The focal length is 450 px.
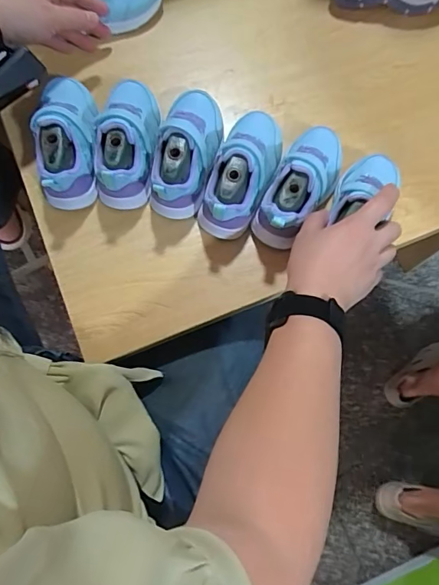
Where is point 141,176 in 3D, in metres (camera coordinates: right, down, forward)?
(-0.085, -0.127, 0.496)

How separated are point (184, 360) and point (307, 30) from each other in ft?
1.538

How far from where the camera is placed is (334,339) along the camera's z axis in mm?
363

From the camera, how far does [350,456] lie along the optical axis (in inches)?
47.10

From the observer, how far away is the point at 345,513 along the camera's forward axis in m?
1.150

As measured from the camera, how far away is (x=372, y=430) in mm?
1220

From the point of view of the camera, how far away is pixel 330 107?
0.569 metres

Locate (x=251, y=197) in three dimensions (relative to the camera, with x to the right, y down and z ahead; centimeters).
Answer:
(3.4, -10.3, 48.4)

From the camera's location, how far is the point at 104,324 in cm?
49.2

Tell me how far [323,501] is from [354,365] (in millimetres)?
1013

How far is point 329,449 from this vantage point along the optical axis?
1.008ft

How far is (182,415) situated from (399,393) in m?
0.831

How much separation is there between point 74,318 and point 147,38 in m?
0.377

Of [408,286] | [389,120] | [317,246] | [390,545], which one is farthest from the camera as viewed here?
[408,286]

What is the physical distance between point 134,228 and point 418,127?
1.227ft

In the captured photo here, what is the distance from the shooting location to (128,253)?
0.513m

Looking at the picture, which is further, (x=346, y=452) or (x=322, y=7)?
(x=346, y=452)

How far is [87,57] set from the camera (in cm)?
58.1

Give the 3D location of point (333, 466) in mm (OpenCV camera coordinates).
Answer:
(75, 115, 299)

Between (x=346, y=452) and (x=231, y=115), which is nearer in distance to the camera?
(x=231, y=115)

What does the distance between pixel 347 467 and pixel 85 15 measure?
1.138m

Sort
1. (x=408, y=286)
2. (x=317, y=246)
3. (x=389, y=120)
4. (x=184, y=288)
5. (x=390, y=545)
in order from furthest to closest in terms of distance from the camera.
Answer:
(x=408, y=286) → (x=390, y=545) → (x=389, y=120) → (x=184, y=288) → (x=317, y=246)

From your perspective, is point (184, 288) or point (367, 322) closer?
point (184, 288)
